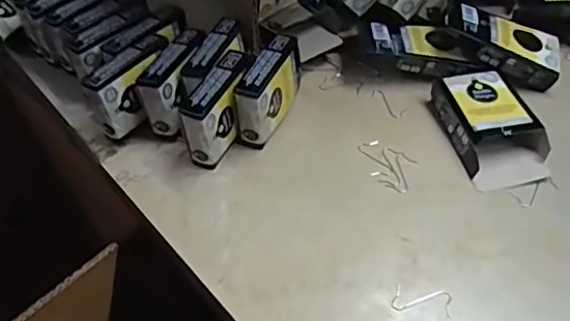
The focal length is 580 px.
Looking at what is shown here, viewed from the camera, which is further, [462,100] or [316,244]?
[462,100]

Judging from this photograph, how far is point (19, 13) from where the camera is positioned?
49.8 cm

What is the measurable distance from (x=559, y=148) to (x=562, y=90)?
6.7 cm

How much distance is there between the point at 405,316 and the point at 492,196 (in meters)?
0.114

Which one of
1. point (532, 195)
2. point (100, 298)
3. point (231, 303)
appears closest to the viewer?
point (231, 303)

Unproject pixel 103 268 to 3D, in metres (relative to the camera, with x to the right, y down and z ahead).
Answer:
(-0.135, 0.080, 0.428)

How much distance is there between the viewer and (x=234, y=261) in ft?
1.225

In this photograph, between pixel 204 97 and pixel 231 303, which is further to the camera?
pixel 204 97

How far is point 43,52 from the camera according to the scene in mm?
507

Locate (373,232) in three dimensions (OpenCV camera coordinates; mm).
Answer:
(59, 48, 384)

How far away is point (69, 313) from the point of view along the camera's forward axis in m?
0.418

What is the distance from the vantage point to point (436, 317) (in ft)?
1.111

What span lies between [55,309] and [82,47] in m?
0.196

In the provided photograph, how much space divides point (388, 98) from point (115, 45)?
220 millimetres

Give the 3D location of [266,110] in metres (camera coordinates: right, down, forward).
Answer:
(-0.013, -0.037, 0.419)

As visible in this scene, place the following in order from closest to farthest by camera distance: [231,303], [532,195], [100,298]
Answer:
[231,303]
[532,195]
[100,298]

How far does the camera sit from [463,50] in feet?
1.541

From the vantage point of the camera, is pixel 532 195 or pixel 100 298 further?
pixel 100 298

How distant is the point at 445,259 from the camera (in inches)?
14.37

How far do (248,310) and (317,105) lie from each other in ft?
0.615

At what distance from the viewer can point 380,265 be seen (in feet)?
1.197

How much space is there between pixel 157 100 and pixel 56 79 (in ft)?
0.456

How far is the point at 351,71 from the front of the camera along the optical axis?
493 millimetres
